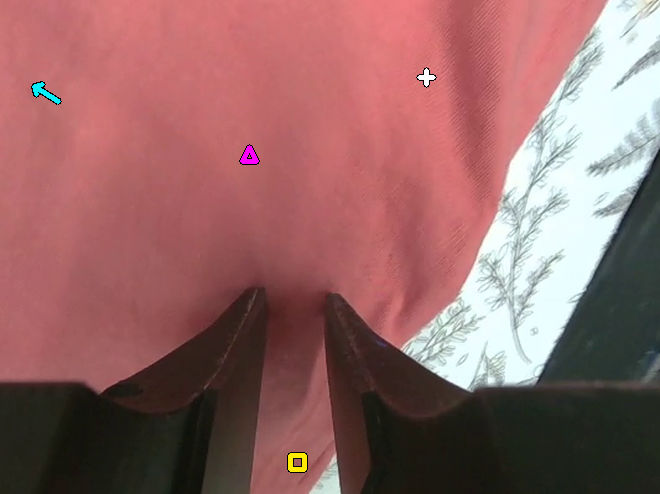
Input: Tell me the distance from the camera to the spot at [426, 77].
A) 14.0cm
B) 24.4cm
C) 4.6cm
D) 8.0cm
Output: A)
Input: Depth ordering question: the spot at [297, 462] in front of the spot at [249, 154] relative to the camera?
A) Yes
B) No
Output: B)
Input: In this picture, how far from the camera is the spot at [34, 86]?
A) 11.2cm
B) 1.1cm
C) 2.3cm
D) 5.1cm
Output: A)
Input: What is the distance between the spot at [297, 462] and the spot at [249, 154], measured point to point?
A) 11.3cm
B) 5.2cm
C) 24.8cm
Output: A)
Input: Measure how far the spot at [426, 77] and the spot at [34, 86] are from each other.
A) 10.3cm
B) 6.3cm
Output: A)
